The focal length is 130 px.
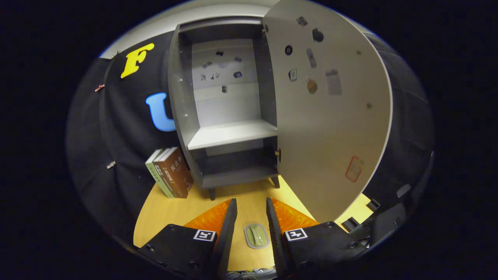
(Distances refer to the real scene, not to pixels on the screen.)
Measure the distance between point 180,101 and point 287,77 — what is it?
0.36 m

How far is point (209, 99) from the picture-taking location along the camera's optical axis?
60.2 cm

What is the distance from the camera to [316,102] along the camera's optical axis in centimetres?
21.9

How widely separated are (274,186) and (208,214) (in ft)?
1.62

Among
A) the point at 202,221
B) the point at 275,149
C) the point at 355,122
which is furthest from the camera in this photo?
the point at 275,149

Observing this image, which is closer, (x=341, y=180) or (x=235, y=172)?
(x=341, y=180)

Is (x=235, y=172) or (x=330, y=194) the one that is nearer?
(x=330, y=194)

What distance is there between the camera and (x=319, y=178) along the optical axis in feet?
0.82

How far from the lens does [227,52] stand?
0.50 m

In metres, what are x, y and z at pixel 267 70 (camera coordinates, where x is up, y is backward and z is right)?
(0.349, -0.434, 0.062)

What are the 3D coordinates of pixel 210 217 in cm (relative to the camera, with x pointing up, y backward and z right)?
(-7.6, -9.5, -3.8)

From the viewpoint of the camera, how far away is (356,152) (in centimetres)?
15.0

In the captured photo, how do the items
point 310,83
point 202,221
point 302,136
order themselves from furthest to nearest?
1. point 302,136
2. point 310,83
3. point 202,221

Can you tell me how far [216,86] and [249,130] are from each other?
33.7 cm

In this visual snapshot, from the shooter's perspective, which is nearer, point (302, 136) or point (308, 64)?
point (308, 64)

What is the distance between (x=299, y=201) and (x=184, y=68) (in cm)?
80.2

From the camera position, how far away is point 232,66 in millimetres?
546

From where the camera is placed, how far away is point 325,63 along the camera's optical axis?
5.89 inches

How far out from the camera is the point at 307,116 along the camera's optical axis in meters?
0.26

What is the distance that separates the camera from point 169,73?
0.890 feet

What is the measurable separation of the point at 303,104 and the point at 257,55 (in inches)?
19.36

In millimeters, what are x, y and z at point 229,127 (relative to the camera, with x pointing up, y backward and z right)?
(93, -581, -106)

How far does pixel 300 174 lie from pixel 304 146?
3.76 inches
